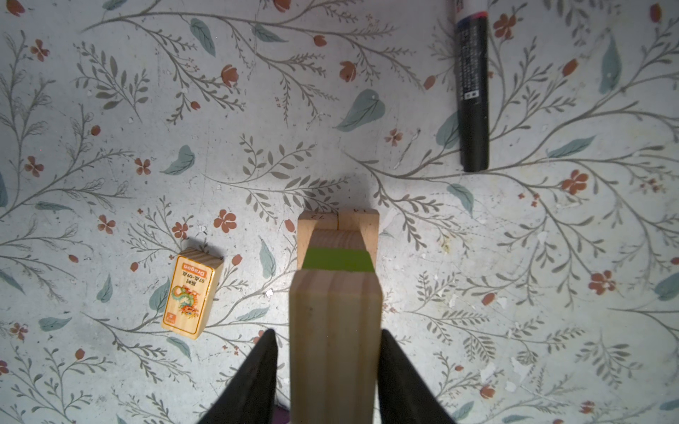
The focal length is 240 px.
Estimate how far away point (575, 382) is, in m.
0.189
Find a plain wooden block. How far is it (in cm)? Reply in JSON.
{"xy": [336, 299], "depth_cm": 7.2}
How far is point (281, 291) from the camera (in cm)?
18.6
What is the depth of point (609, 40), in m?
0.142
